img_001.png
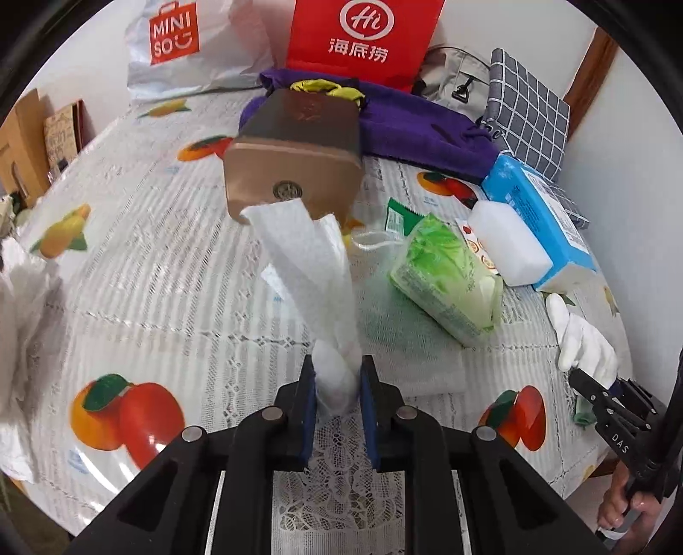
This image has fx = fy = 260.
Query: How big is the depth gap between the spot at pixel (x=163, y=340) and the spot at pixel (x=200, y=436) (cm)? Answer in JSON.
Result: {"value_cm": 5.5}
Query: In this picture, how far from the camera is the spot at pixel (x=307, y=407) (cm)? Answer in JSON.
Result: {"value_cm": 8.3}
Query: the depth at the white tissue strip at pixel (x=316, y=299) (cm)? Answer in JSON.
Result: {"value_cm": 10.0}
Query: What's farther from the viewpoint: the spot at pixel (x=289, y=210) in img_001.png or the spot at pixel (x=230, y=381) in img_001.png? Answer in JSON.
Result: {"value": "spot at pixel (x=230, y=381) in img_001.png"}
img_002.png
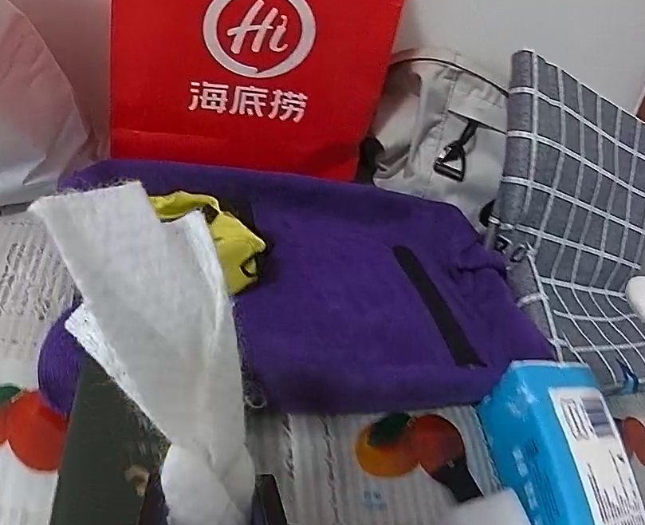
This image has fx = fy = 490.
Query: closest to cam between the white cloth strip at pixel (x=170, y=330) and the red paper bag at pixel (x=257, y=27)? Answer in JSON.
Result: {"value": "white cloth strip"}
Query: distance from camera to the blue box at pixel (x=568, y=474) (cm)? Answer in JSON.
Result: {"value_cm": 24.5}
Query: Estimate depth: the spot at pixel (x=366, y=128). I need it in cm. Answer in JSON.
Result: {"value_cm": 44.0}
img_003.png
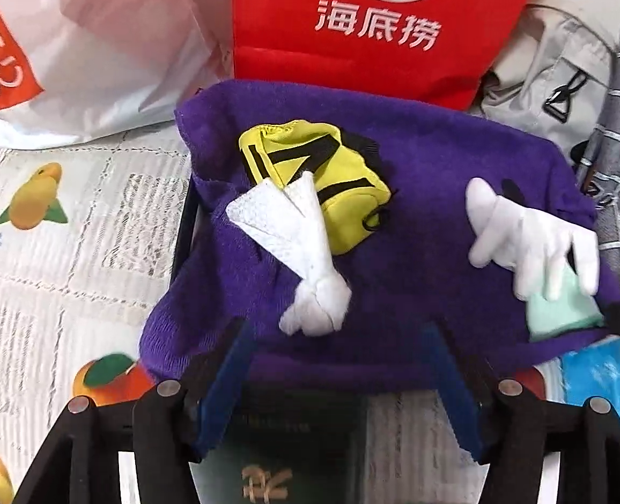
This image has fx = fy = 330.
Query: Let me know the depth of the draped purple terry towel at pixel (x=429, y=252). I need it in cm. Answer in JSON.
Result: {"value_cm": 22.0}
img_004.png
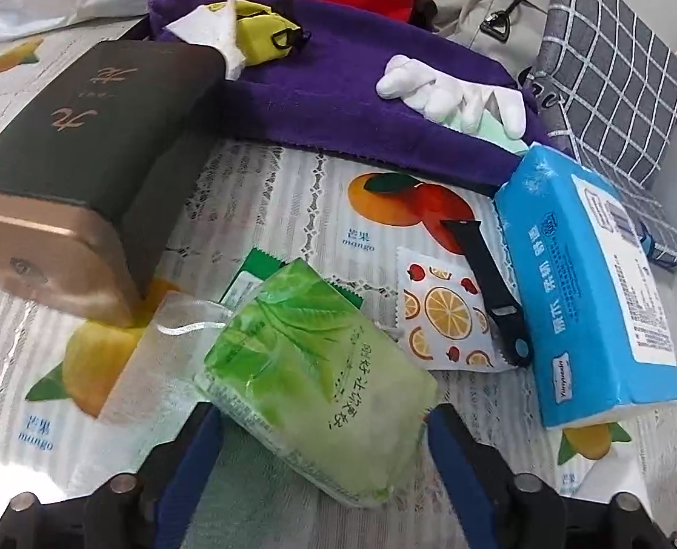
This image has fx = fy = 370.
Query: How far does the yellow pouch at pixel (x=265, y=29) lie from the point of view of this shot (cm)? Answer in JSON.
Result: {"value_cm": 22.5}
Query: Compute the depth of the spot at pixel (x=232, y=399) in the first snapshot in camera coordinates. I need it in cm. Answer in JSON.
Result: {"value_cm": 11.4}
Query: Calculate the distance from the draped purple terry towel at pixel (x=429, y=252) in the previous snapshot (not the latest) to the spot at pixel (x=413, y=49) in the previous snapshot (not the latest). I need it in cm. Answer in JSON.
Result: {"value_cm": 16.3}
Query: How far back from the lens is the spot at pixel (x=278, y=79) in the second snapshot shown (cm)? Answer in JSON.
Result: {"value_cm": 38.5}
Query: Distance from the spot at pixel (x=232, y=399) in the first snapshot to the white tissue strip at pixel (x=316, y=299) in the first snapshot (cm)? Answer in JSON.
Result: {"value_cm": 6.7}
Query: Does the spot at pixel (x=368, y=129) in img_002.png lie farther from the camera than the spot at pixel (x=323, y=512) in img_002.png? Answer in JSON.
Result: {"value": true}
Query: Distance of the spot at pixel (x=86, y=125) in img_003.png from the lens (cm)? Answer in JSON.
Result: {"value_cm": 19.7}
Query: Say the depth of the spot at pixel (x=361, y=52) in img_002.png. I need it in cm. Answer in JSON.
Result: {"value_cm": 38.6}
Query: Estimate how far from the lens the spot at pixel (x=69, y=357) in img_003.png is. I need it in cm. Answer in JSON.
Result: {"value_cm": 16.2}
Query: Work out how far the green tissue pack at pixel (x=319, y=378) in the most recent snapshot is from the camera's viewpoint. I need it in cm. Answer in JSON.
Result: {"value_cm": 11.1}
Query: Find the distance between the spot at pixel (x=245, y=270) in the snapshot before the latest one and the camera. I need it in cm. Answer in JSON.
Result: {"value_cm": 19.4}
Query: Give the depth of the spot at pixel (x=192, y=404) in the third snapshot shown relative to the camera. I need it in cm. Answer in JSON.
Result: {"value_cm": 7.2}
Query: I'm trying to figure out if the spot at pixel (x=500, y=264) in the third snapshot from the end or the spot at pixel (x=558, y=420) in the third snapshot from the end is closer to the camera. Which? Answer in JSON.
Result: {"value": "spot at pixel (x=558, y=420) in the third snapshot from the end"}
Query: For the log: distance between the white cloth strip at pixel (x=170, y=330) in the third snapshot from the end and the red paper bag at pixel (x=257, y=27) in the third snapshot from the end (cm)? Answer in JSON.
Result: {"value_cm": 32.8}
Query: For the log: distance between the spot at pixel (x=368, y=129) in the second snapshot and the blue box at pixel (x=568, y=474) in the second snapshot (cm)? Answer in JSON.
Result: {"value_cm": 34.7}
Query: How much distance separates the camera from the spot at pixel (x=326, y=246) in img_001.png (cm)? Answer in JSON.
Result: {"value_cm": 10.1}
